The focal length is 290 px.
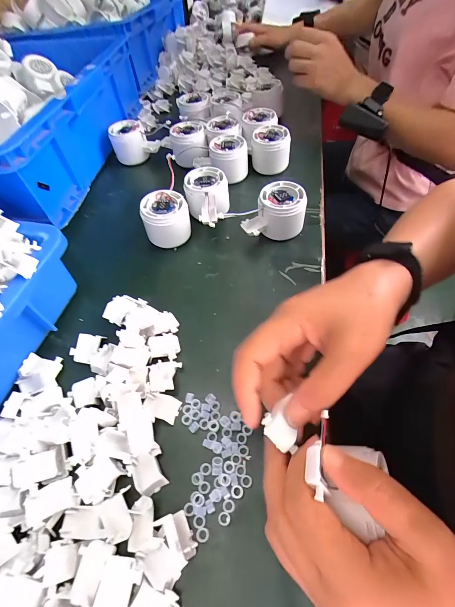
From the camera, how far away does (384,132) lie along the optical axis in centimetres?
46.1

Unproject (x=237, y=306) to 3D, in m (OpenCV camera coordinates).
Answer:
(0.011, 0.003, 0.333)

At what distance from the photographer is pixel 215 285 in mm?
351

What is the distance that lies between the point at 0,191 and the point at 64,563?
1.291ft

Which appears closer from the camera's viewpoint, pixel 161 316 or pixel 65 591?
pixel 65 591

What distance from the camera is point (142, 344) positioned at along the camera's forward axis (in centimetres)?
29.9

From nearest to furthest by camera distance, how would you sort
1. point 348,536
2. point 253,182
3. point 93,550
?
point 348,536, point 93,550, point 253,182

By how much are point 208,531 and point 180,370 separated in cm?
13.3

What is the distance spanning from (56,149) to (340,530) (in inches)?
19.82

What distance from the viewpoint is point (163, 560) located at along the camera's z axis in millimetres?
207

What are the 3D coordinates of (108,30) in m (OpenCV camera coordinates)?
(-0.212, -0.488, 0.532)

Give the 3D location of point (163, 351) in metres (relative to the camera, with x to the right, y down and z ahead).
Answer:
(-0.065, 0.049, 0.298)

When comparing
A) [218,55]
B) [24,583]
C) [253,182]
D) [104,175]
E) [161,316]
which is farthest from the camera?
[218,55]

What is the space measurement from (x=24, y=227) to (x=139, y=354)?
0.178 m

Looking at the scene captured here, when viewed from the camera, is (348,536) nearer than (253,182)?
Yes

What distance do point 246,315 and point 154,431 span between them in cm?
14.9

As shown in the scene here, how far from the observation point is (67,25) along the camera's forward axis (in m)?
0.553

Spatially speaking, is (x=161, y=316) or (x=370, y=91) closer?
(x=161, y=316)

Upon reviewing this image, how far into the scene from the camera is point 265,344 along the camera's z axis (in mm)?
189

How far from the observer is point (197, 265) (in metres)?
0.373

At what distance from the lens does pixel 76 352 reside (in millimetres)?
304

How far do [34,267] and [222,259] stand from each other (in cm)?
19.8

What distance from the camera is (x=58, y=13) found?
0.541 meters
